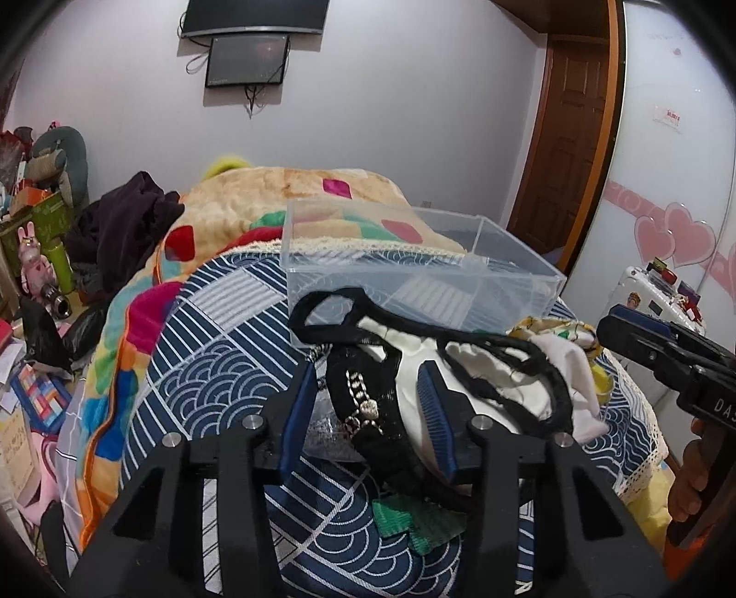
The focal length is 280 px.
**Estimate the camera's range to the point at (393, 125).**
1452 millimetres

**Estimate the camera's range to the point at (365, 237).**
404 millimetres

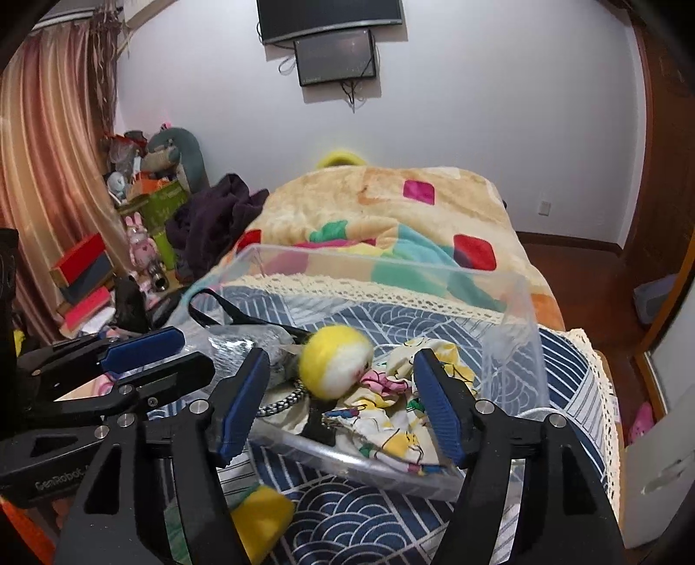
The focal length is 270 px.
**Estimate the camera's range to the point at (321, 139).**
1315 millimetres

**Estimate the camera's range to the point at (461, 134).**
1147 millimetres

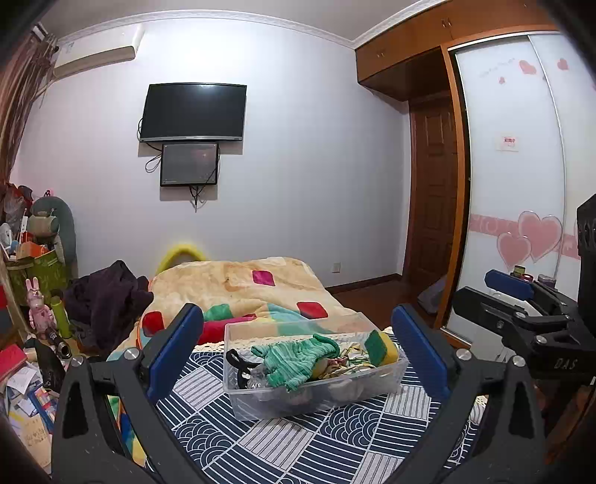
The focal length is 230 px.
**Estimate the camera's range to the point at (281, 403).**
234 millimetres

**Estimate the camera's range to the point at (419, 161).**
2006 millimetres

